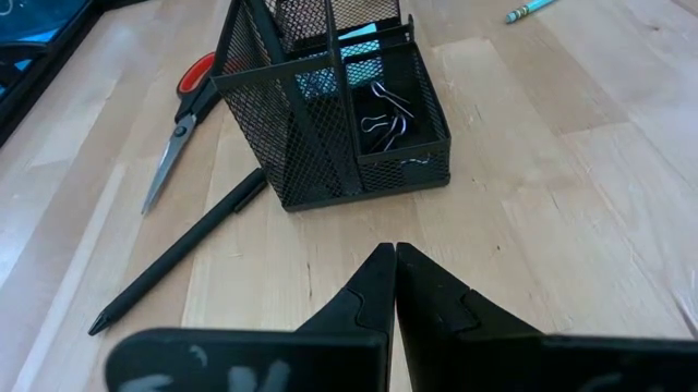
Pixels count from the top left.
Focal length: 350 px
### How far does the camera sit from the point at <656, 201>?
7.1 inches

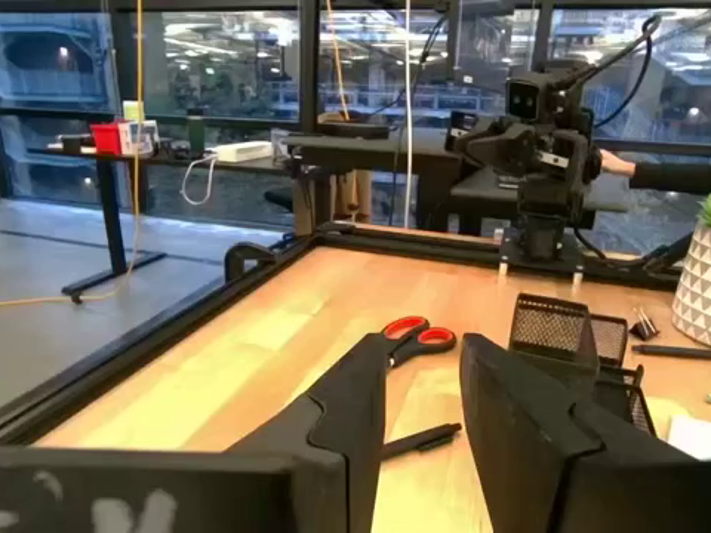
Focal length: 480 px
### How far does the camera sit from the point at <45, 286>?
103.6 inches

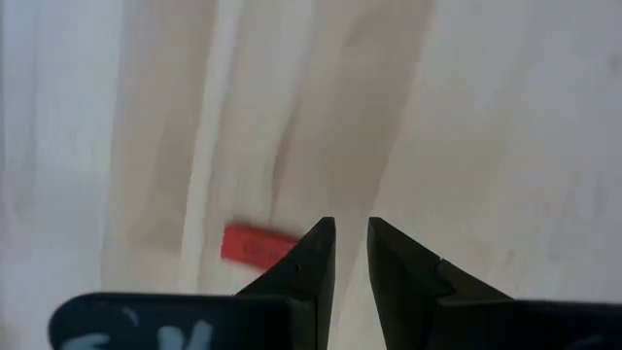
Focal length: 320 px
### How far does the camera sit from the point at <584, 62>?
4.9 inches

